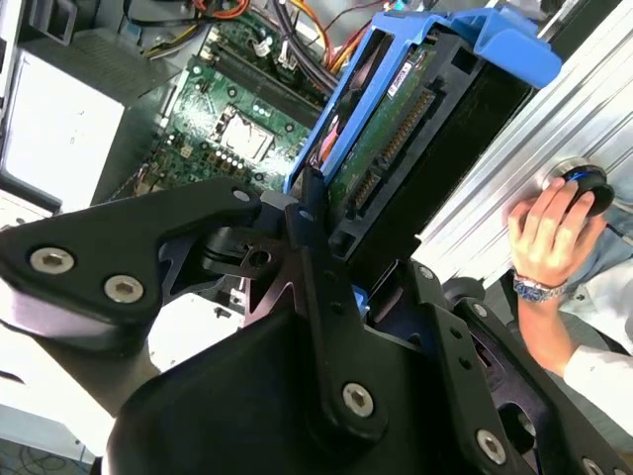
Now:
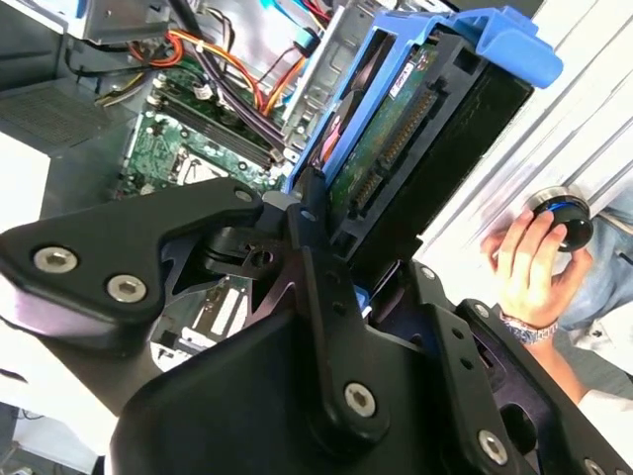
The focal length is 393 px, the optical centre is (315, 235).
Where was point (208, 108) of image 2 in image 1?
[264, 65]
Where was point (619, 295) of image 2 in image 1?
[603, 262]
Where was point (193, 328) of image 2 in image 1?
[240, 289]
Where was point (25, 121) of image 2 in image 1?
[89, 67]
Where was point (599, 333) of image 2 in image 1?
[582, 297]
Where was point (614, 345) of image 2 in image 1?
[595, 308]
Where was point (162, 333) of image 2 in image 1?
[216, 293]
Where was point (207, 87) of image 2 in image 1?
[264, 44]
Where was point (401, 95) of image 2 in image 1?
moved
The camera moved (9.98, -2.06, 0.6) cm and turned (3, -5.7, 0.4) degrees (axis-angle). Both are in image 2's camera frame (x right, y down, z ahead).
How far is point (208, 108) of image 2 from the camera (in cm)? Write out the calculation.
In image 1: (264, 65)
Lens distortion: small
Without the rotation = (264, 65) rotated by (-3, 5.7, -0.4) degrees = (303, 90)
Parallax in x = 303 - 208 = 95 px
Pixels from centre = 303 - 315 = -12 px
Depth = (focal length * move right - pixels from centre * move ahead) / parallax = (393 * 9.98 - (-12) * 0.6) / 95 = (3922.14 - (-7.2)) / 95 = 3929.34 / 95 = 41.4 cm
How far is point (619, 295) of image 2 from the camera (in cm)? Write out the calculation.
In image 1: (603, 262)
Lens distortion: small
Without the rotation = (603, 262) rotated by (-3, 5.7, -0.4) degrees = (670, 284)
Parallax in x = 670 - 619 = 51 px
Pixels from centre = 670 - 315 = 355 px
Depth = (focal length * move right - pixels from centre * move ahead) / parallax = (393 * 9.98 - 355 * 0.6) / 51 = (3922.14 - 213) / 51 = 3709.14 / 51 = 72.7 cm
